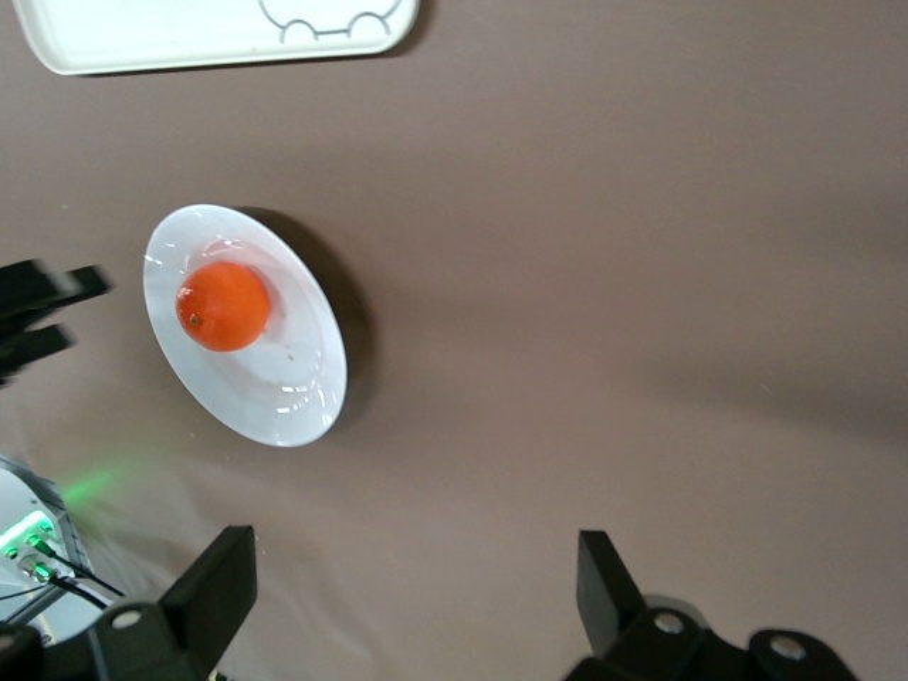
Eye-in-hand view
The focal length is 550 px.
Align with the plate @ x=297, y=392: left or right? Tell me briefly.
My answer: left.

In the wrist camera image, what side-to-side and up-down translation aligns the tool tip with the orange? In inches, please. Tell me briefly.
Just 6.9 inches to the left and 2.2 inches up.

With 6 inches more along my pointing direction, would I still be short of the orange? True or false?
true

